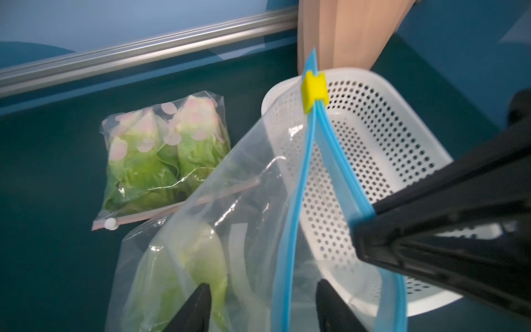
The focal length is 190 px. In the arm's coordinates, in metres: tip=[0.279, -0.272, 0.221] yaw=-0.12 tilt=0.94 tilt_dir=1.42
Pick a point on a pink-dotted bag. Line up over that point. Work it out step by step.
Pink-dotted bag: pixel (211, 100)
Where the gripper would land: (255, 283)
Gap right in the image ≈ -0.085 m
Gap up in the image ≈ 0.271 m
Image right, in the arm's axes = (cos(yaw), sin(yaw)) = (cos(-0.12), sin(-0.12)) = (0.993, -0.120)
Image up, in the arm's axes = (-sin(yaw), cos(yaw)) = (0.120, 0.993)
Move = gap right × image right + gap up × image up = -0.085 × (0.993, -0.120) + 0.271 × (0.120, 0.993) = (-0.052, 0.279) m
Target = tip + move = (0.279, -0.272) + (-0.052, 0.279) = (0.227, 0.007) m
Distance to move = √((-0.052)² + 0.279²) = 0.284 m
Lined up to begin with (within 0.02 m)? 0.284 ≥ 0.02, so no
